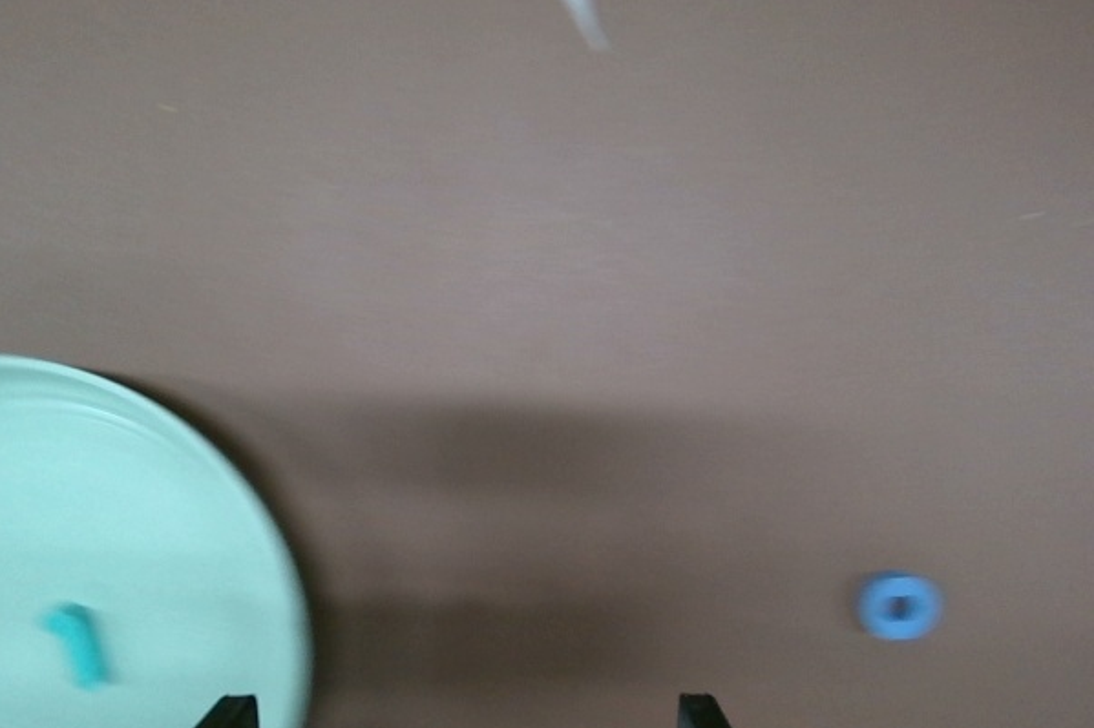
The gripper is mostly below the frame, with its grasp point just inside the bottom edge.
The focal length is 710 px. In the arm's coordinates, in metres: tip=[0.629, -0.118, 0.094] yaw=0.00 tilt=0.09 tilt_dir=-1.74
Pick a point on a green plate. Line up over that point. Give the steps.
Green plate: pixel (114, 588)
Where the gripper would land: (492, 560)
Gap right in the image ≈ -0.142 m
Gap up in the image ≈ -0.008 m
Image right, in the arm's axes = (cos(yaw), sin(yaw)) = (cos(0.00), sin(0.00)) = (1.000, 0.000)
Image up, in the arm's axes = (-sin(yaw), cos(yaw)) = (0.000, 1.000)
Move = gap right × image right + gap up × image up = -0.142 × (1.000, 0.000) + (-0.008) × (0.000, 1.000) = (-0.142, -0.008) m
New position = tip + move = (0.629, -0.118) + (-0.142, -0.008) = (0.487, -0.126) m
Distance to move = √((-0.142)² + (-0.008)²) = 0.142 m
Lined up before the move (within 0.02 m)? 0.142 ≥ 0.02, so no
